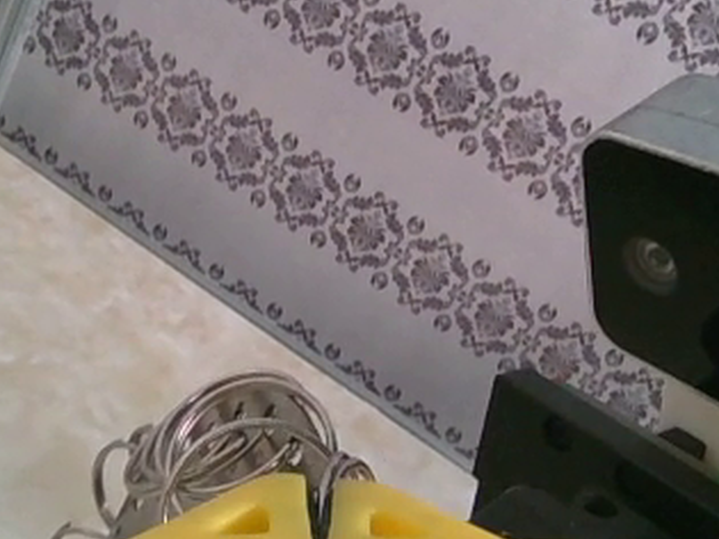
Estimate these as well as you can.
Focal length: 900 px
How far away from the viewer does point (708, 510) sit, in cm? -> 14.6 cm
Of the two, point (699, 453) and point (165, 380), which is closest to the camera? -> point (699, 453)
Could you estimate how far point (364, 1) is from the camera, in cm? -> 65.2 cm
